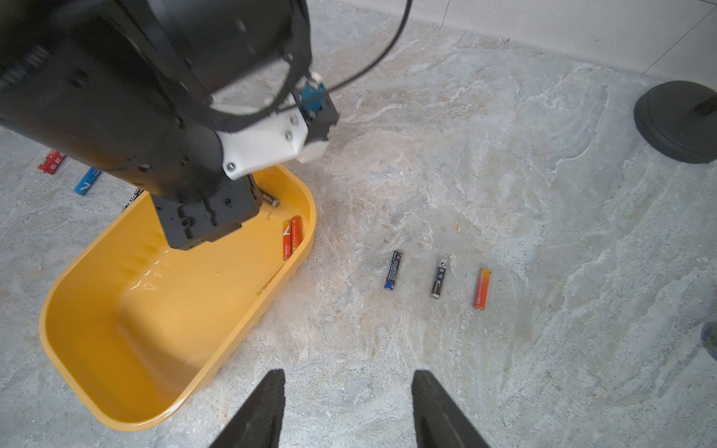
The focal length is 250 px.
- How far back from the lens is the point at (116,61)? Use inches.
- Approximately 4.2 in.
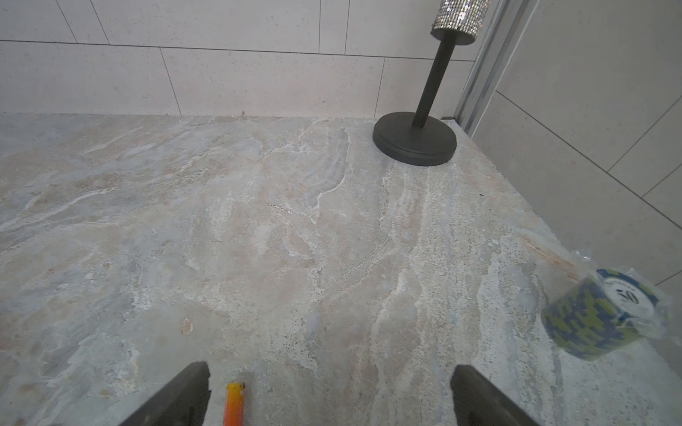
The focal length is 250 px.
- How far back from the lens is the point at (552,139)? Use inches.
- Approximately 13.0 in.
